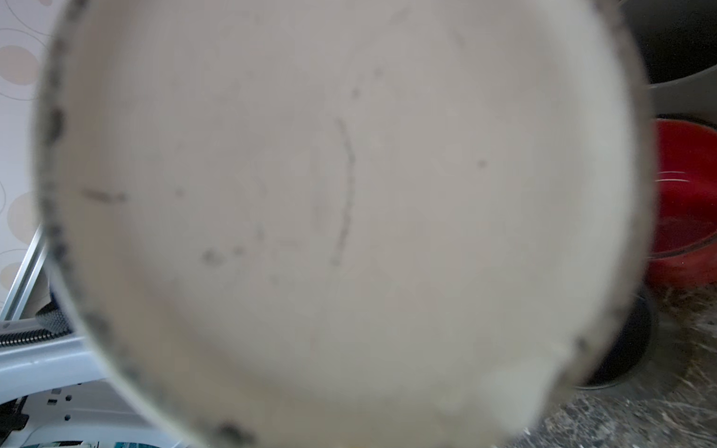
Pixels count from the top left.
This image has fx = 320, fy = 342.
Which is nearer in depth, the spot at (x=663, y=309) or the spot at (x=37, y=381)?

spot at (x=37, y=381)

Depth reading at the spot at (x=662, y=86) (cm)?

19.7

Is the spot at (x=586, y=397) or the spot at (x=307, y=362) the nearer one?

spot at (x=307, y=362)

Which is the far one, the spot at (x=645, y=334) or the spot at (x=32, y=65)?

spot at (x=32, y=65)

